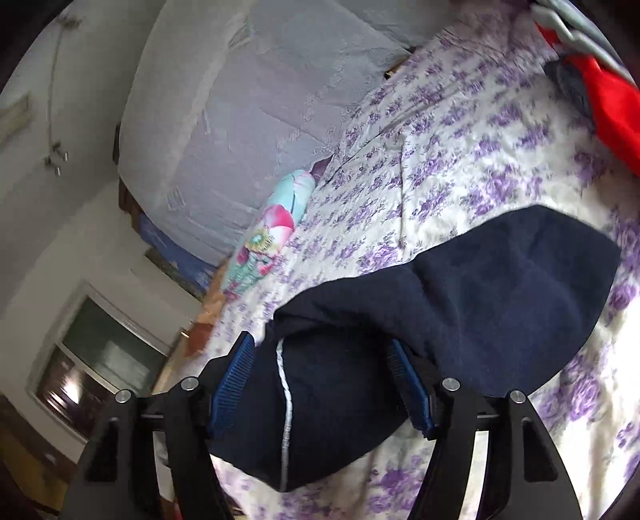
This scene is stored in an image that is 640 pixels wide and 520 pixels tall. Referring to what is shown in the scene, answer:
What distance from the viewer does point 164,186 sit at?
106.0 cm

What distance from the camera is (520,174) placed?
0.534 ft

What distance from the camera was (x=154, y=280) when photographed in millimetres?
1741

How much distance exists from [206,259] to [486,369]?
5.057 ft

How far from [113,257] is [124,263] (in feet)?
0.424

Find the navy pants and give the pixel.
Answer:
[459,288]

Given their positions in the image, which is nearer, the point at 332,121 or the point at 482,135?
the point at 482,135

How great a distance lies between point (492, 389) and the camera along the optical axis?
0.097 m

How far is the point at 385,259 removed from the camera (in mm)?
290

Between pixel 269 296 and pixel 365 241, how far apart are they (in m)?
0.320

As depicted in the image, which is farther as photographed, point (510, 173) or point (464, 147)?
point (464, 147)

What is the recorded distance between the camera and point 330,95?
63.6 centimetres

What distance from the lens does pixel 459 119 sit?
32.4cm

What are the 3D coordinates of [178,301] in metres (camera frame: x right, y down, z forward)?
(-1.224, 0.247, 1.829)

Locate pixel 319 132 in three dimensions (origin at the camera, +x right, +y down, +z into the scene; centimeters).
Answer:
(-0.9, -49.7, 77.5)

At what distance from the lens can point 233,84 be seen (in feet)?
2.215

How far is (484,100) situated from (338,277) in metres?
0.423
